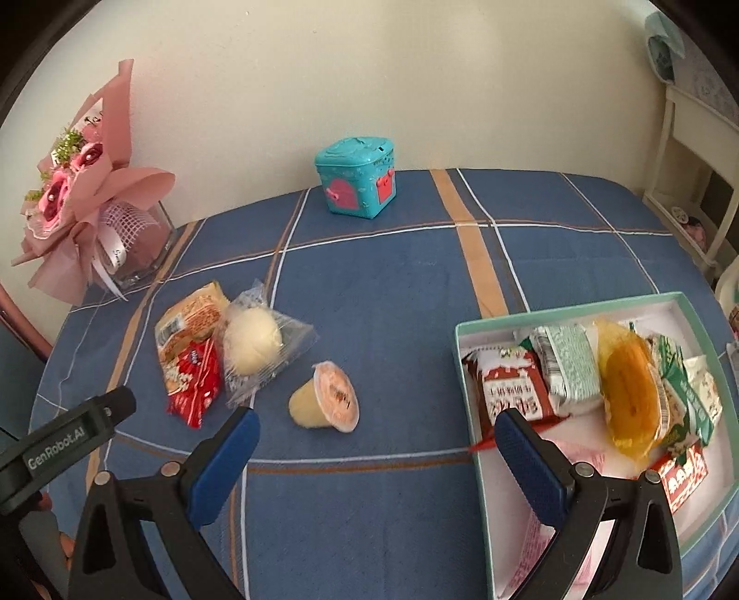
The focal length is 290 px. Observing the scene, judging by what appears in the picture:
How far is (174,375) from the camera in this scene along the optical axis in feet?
0.59

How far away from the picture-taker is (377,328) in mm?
229

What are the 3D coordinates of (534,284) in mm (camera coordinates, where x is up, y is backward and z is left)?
(38, -233, -149)

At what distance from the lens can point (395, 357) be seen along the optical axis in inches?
8.35

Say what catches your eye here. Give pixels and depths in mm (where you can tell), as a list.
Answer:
- tipped jelly cup (326, 398): 166 mm
- glass vase (139, 249)
- half-filled tray (467, 330): 186 mm

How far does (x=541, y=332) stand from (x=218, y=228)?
44.4cm

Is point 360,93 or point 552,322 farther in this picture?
point 360,93

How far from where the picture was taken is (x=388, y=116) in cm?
32.1

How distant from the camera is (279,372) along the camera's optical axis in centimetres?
19.6

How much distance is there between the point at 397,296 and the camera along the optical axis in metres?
0.24

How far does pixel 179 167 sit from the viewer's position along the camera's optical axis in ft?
1.10

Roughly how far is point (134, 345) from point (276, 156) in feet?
1.10

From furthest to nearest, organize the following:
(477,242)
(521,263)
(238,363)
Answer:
(477,242), (521,263), (238,363)

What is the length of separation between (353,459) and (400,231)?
0.756 ft

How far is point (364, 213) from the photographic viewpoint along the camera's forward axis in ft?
1.04

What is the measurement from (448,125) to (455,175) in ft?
0.26

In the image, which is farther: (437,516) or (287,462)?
(287,462)

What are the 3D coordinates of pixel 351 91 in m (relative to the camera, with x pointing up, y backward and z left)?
(0.318, -0.288, 0.031)
